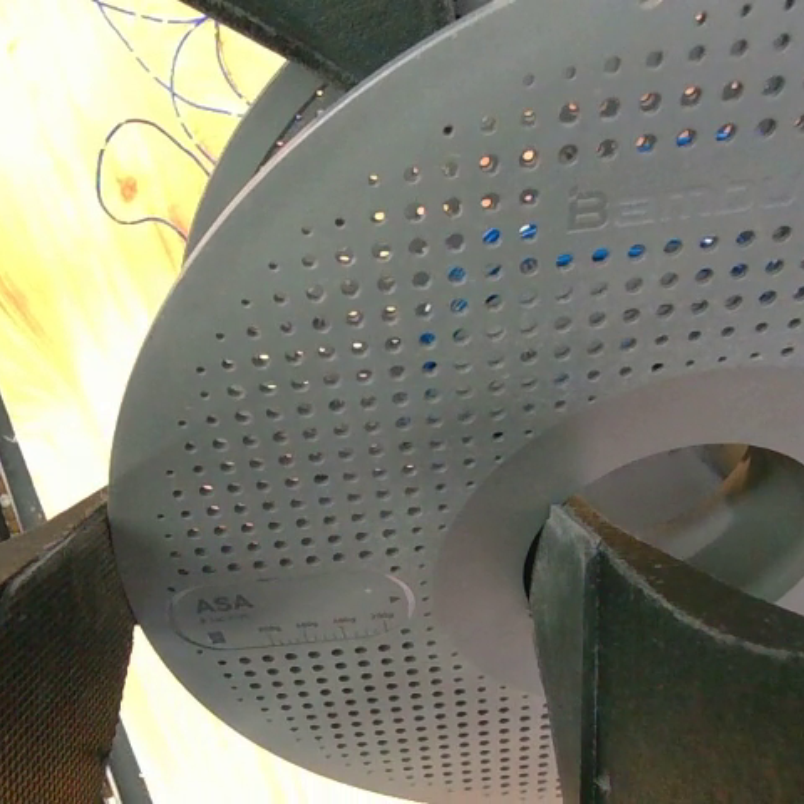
Give me the range from the camera to the grey spool @ x=747, y=255. Reply in plain English. About 8.9 cm.
Which way to the grey spool @ x=747, y=255 from the tool tip, left or right? Reply in plain English. Right, as far as I can tell.
